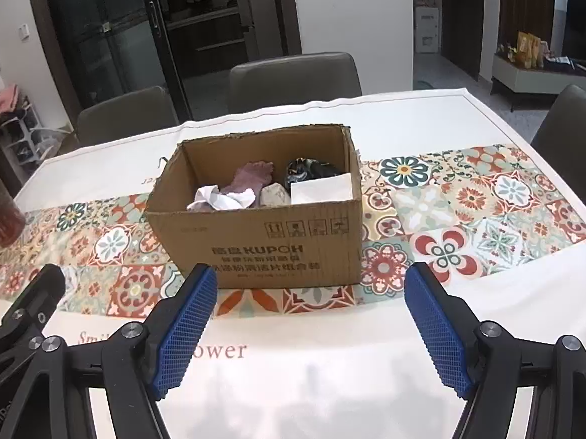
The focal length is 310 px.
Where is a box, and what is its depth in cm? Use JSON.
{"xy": [309, 245], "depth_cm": 32.0}
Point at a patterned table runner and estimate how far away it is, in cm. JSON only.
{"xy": [473, 213], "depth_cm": 44.5}
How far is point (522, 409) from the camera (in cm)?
20.9
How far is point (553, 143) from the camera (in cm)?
57.8
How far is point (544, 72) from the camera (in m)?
1.859
